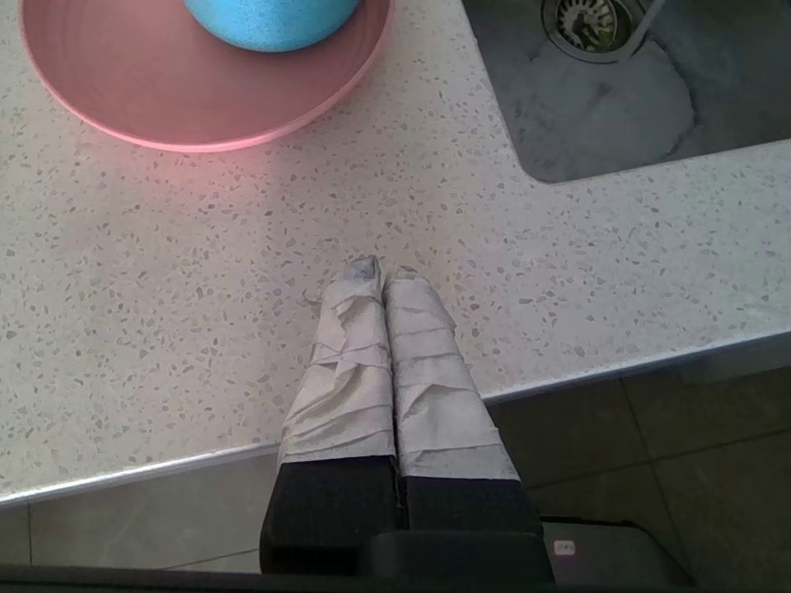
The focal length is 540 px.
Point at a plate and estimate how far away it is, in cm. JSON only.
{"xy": [191, 91], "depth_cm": 30.1}
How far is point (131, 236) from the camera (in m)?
0.284
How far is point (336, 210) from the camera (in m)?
0.287
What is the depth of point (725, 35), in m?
0.320
